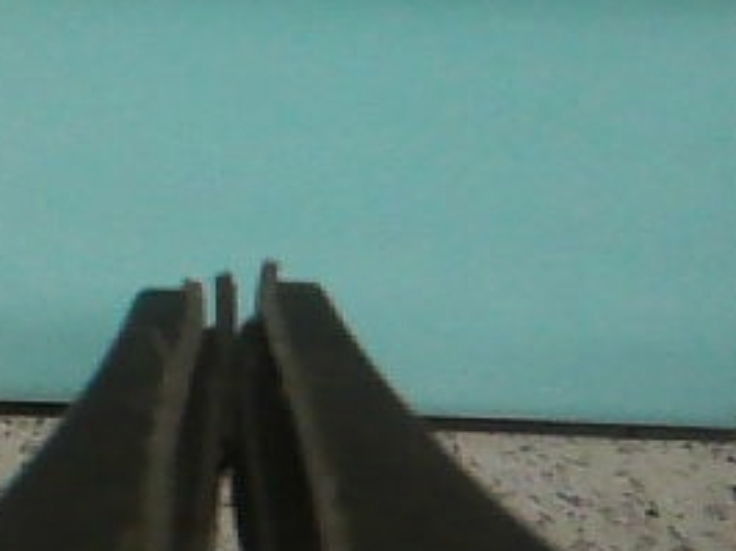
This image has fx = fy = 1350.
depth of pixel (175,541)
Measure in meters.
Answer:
around 0.087 m
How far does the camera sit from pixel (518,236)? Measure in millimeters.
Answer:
around 220 mm
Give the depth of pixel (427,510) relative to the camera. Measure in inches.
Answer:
around 3.3 in
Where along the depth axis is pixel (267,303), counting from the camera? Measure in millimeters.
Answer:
around 119 mm
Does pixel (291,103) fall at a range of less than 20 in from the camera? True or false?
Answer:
true
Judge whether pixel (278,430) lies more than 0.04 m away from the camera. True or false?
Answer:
true
